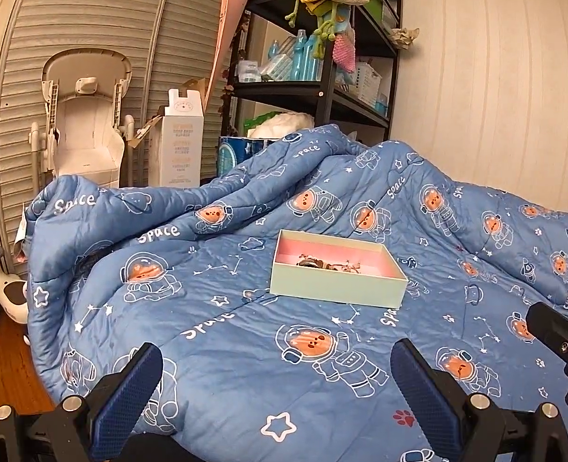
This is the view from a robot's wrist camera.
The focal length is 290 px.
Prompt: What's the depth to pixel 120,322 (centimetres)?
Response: Pixel 120,322 has a depth from the camera of 27.7 centimetres.

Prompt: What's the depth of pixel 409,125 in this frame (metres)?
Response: The range from the camera to pixel 409,125 is 1.453 metres.

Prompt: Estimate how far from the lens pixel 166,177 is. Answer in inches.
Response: Pixel 166,177 is at a depth of 28.7 inches.

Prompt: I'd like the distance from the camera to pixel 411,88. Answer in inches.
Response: The range from the camera to pixel 411,88 is 54.7 inches.

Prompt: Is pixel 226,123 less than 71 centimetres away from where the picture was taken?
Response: No.

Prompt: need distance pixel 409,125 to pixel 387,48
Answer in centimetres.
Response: Pixel 387,48 lies at a distance from pixel 409,125 of about 46.0 centimetres.

